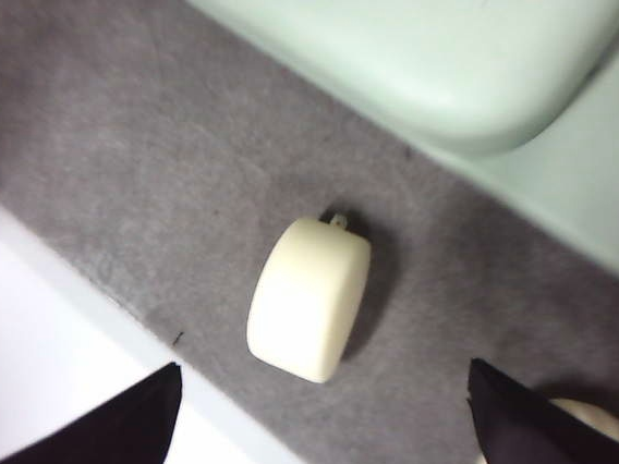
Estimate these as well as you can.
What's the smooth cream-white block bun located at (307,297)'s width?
I'd put it at 4.2 centimetres.
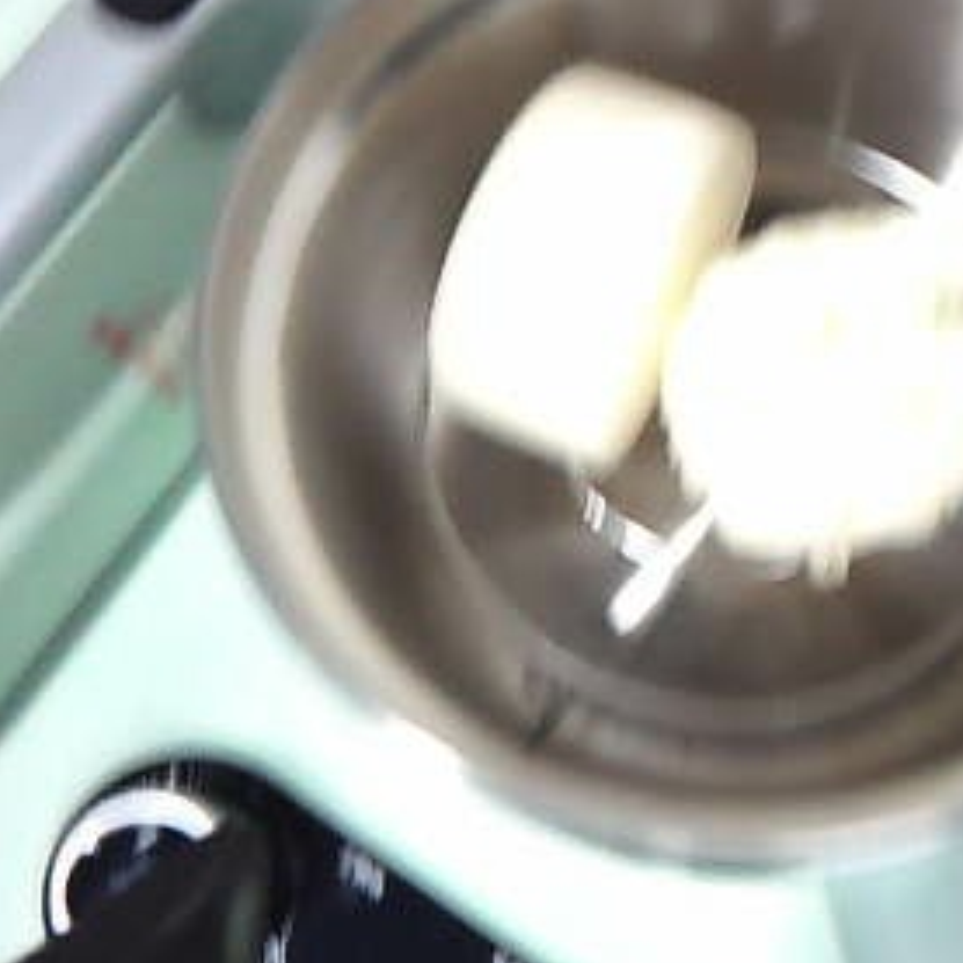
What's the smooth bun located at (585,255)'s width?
I'd put it at 3.7 centimetres.
